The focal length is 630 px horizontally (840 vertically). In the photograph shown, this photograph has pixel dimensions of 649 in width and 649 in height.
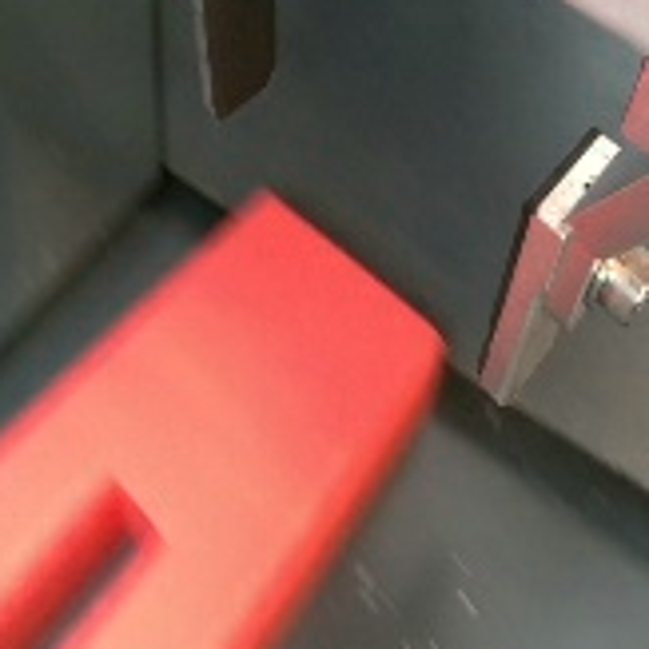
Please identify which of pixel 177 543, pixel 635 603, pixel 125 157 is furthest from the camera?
pixel 125 157

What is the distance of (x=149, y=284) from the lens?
0.19 metres

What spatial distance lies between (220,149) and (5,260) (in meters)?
0.07

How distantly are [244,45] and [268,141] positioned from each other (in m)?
0.04

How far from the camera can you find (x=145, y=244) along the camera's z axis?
0.20 metres

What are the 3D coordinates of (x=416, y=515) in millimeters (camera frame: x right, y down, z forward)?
(24, 37, 163)

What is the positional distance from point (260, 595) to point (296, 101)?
0.11 m

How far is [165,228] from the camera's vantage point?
206 millimetres

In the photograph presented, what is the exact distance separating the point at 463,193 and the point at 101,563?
119mm

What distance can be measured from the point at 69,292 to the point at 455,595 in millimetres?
130

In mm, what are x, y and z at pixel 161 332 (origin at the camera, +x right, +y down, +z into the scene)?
(-41, 1, 155)

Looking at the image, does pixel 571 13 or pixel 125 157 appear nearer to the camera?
pixel 571 13

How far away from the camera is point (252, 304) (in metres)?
0.16

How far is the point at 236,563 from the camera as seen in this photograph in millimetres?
128

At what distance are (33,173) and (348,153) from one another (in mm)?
91

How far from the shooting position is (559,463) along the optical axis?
0.17 metres

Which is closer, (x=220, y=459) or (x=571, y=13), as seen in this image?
(x=220, y=459)

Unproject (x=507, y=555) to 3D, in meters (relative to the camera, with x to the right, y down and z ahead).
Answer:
(0.047, 0.044, 0.159)

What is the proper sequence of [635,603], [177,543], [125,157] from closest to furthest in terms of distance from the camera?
[177,543] → [635,603] → [125,157]

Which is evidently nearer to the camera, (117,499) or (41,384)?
(117,499)

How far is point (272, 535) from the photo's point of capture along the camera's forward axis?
5.17 inches

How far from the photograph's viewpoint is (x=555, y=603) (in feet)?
0.51

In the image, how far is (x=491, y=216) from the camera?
6.80 inches
